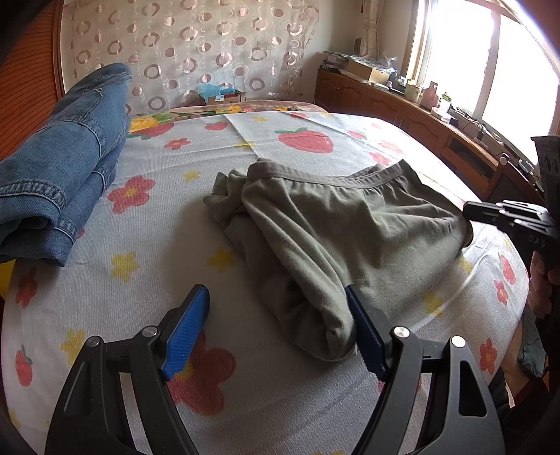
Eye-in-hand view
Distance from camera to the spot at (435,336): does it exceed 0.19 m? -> no
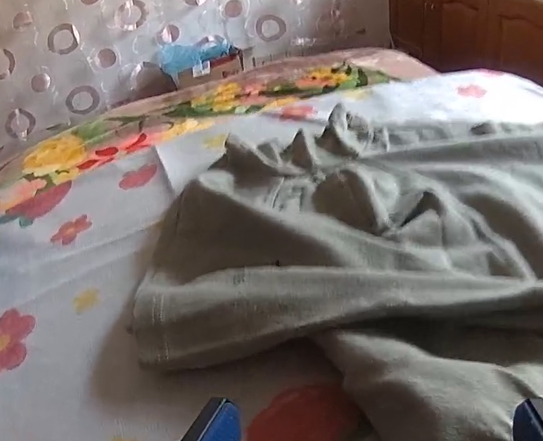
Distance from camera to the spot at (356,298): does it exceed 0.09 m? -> yes
